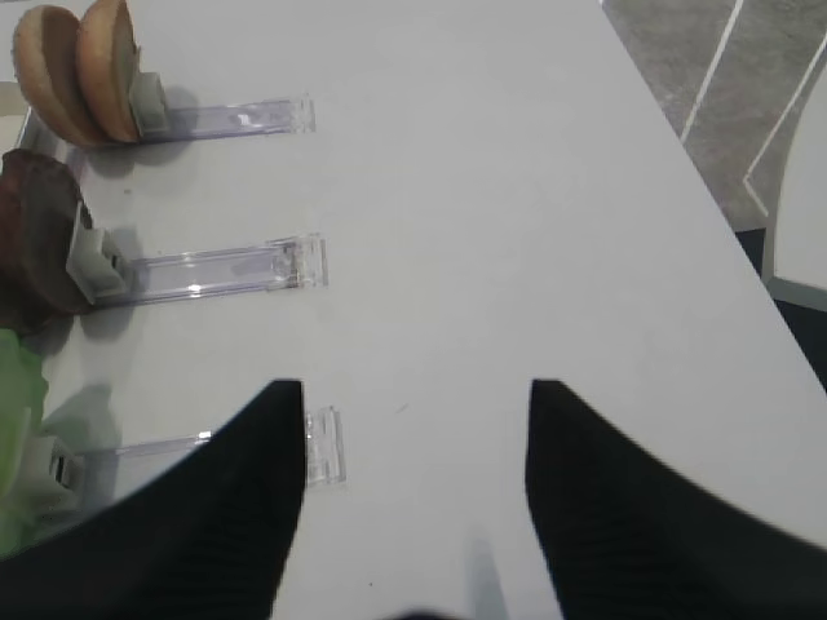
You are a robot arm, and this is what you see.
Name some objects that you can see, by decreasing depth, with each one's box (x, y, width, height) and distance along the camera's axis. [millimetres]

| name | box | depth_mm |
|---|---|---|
| clear plastic strip | [141, 94, 174, 49] | 491 |
| clear plastic strip | [96, 234, 231, 73] | 407 |
| clear plastic strip | [37, 407, 308, 133] | 326 |

